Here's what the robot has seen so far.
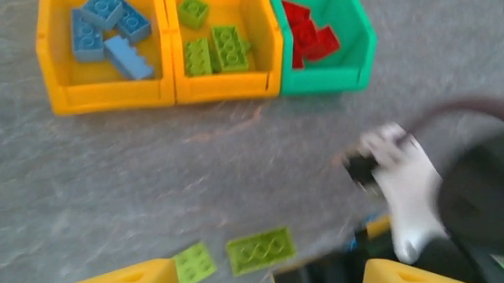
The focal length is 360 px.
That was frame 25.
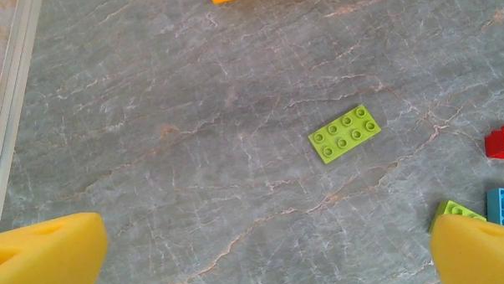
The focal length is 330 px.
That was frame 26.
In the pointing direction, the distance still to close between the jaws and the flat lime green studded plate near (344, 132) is 20.7 cm.
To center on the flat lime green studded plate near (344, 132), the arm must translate right.
